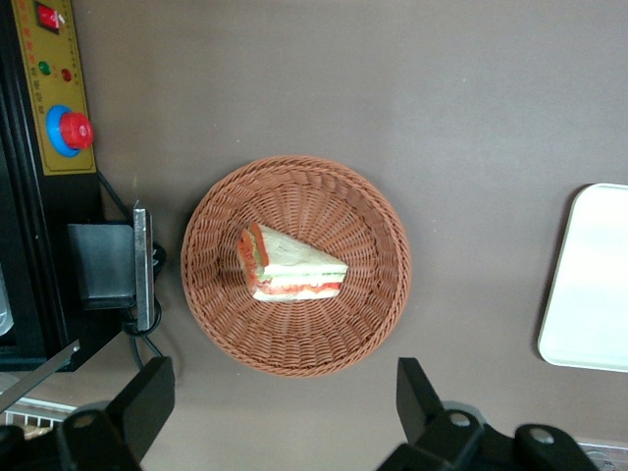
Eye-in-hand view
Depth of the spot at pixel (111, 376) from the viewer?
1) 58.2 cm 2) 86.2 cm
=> 1
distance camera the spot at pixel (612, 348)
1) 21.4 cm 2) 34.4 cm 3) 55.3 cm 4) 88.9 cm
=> 3
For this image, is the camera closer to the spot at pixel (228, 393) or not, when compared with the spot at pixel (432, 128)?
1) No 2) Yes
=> 1
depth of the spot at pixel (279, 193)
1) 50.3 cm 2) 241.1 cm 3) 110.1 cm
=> 1
